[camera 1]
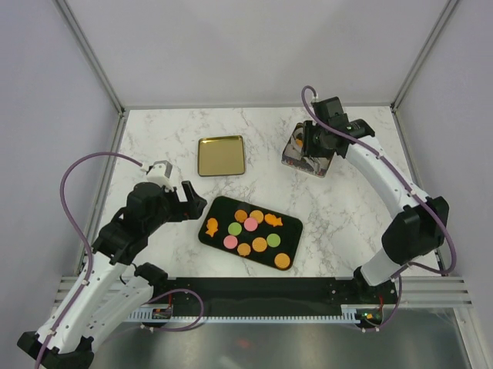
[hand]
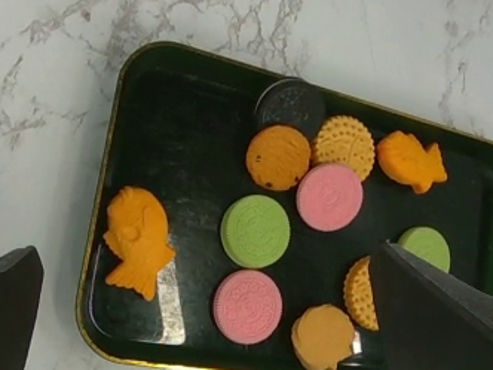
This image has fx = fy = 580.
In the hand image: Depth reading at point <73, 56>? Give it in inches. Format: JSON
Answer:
{"value_in": 13.1}
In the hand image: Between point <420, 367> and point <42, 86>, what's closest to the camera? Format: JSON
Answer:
{"value": "point <420, 367>"}
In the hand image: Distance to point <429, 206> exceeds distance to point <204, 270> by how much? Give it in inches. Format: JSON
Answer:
{"value_in": 3.1}
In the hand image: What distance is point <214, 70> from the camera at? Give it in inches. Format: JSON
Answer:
{"value_in": 13.9}
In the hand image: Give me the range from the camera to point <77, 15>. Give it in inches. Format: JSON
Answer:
{"value_in": 13.2}
